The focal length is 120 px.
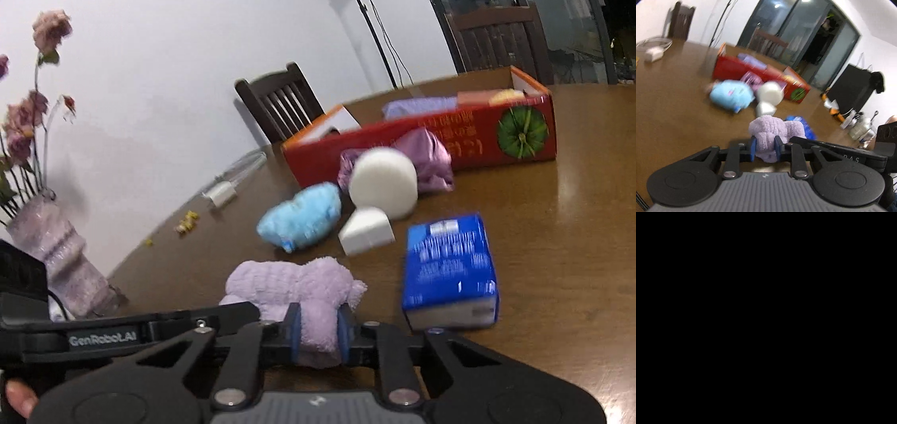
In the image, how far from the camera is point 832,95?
75.8 centimetres

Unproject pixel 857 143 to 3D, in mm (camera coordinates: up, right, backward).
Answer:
(-164, 440, -447)

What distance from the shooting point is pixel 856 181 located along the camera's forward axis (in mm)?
43

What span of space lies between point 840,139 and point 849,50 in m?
2.886

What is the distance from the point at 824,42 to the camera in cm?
265.0

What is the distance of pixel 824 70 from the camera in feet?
7.918

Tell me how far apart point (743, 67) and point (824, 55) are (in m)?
2.486

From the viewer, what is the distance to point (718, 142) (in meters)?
0.168

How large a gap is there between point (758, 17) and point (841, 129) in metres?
1.973

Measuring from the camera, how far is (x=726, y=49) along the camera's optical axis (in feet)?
1.486

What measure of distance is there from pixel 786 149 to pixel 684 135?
0.141 m

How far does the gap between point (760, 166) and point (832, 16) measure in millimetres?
3374

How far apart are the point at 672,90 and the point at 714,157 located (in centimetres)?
20.7

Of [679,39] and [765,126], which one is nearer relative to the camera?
[765,126]

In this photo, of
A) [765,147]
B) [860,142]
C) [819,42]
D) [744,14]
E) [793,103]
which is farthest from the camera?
[819,42]

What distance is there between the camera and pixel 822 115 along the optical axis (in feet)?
1.571

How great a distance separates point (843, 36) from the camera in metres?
1.922

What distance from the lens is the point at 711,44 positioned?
4.960 ft

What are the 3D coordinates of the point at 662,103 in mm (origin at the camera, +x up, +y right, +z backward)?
(10, -183, -159)

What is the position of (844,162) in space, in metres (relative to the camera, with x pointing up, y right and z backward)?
(-0.035, 0.052, -0.064)

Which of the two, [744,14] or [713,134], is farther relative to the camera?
[744,14]

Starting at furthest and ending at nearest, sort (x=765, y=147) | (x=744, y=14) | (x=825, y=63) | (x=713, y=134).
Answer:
(x=825, y=63) → (x=744, y=14) → (x=713, y=134) → (x=765, y=147)

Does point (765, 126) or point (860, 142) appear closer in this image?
point (765, 126)
